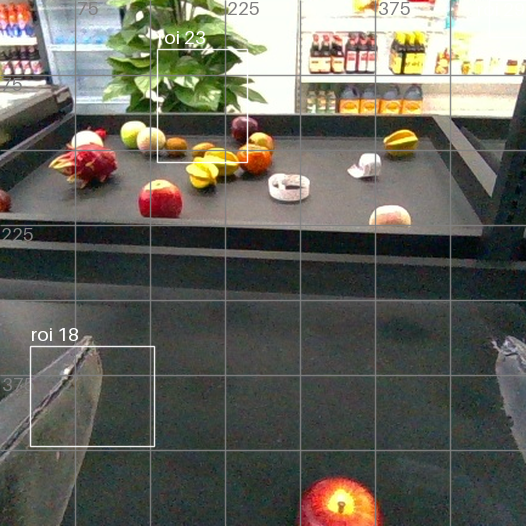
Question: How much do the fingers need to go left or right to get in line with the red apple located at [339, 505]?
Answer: 3.0 inches to the right.

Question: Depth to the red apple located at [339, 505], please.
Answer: About 17.4 inches.

